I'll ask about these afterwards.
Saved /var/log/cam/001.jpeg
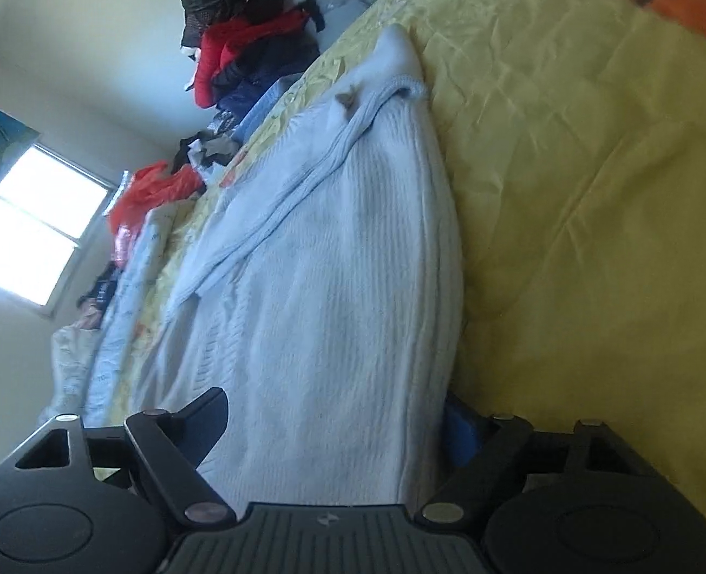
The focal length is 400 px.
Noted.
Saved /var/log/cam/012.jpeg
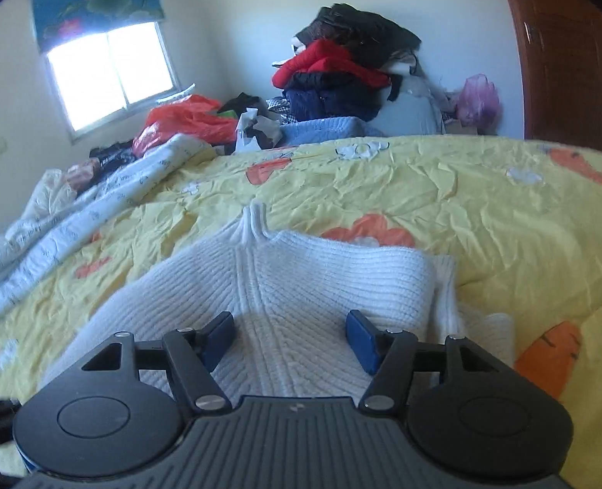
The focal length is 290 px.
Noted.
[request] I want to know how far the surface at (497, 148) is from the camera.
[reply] approximately 38.7 cm
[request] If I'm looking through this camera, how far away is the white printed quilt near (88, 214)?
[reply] approximately 48.9 cm
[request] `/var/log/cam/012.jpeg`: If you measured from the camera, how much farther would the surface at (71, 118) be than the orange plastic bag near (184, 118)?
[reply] approximately 55.5 cm
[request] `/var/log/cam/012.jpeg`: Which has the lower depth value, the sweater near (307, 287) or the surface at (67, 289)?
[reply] the sweater near (307, 287)
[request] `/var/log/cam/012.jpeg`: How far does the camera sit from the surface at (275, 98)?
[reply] approximately 164.1 cm
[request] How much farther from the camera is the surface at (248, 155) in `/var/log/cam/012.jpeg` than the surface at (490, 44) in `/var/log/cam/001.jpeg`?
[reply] 43.6 cm
